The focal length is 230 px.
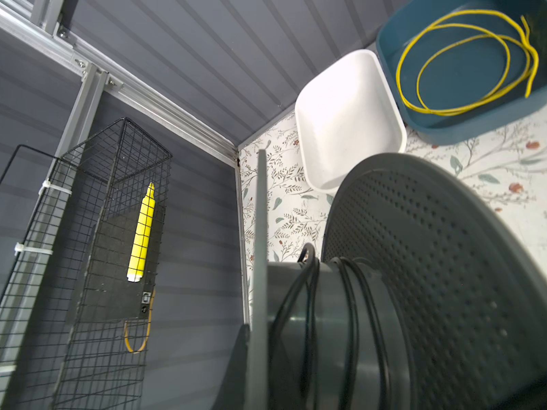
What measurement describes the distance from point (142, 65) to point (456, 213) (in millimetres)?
606

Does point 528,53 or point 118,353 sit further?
point 528,53

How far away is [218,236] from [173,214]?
0.13 metres

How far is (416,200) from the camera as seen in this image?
0.10m

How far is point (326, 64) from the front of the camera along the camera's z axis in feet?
1.80

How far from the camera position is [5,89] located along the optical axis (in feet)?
1.08

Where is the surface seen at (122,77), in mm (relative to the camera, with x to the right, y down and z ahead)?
(-332, -261, 480)

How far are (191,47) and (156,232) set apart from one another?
38.6 cm

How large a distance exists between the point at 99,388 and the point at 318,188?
365mm

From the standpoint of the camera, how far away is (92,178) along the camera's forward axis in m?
0.37

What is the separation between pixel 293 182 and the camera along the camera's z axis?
52.1 cm

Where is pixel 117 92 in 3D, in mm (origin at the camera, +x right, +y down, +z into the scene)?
(-342, -231, 479)

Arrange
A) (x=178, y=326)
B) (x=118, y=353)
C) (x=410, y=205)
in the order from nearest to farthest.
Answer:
(x=118, y=353)
(x=410, y=205)
(x=178, y=326)

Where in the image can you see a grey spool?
[426, 284]

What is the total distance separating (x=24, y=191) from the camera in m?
0.30

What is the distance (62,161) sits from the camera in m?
0.33

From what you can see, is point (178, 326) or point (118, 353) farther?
point (178, 326)

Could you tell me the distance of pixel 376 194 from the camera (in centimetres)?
12.2
